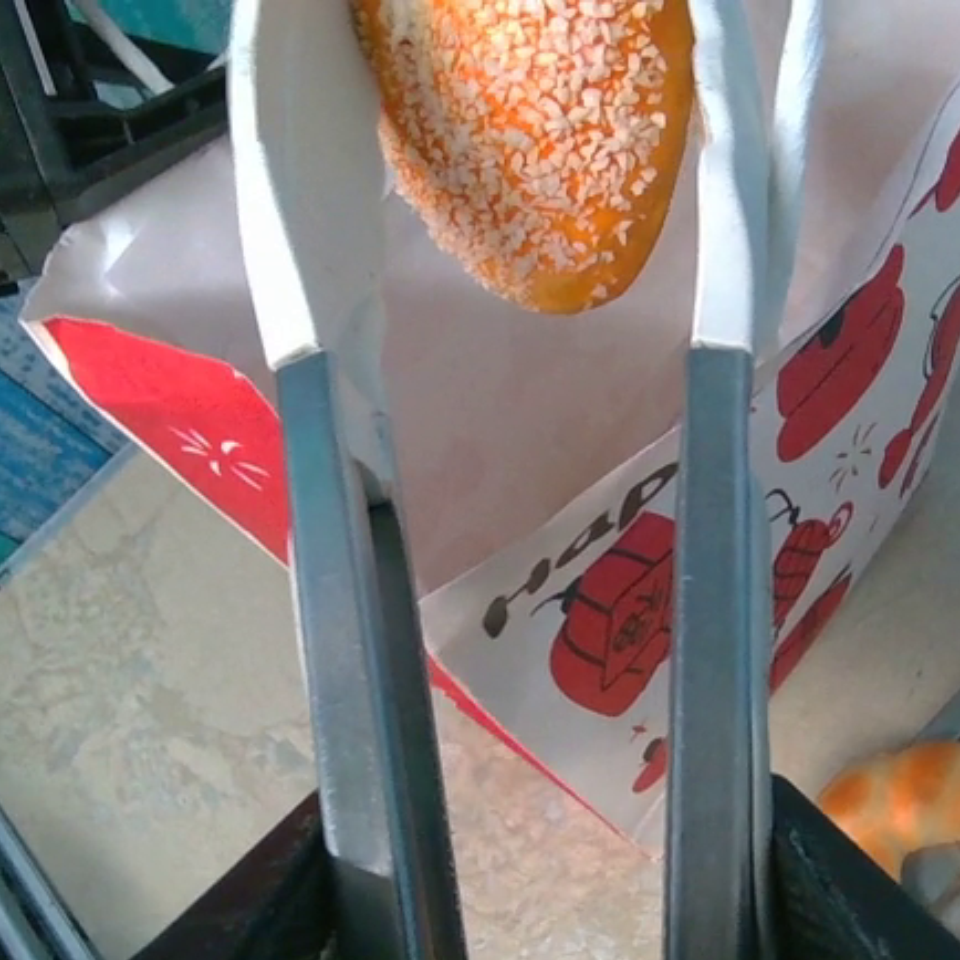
Question: Is it true that advancing the gripper 0.1 metres would make its fingertips overshoot the bread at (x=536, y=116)? Return a boolean.
Answer: True

Question: In the camera frame, which vertical direction should the end effector take to move away from the bread: up or down?
Answer: Down.

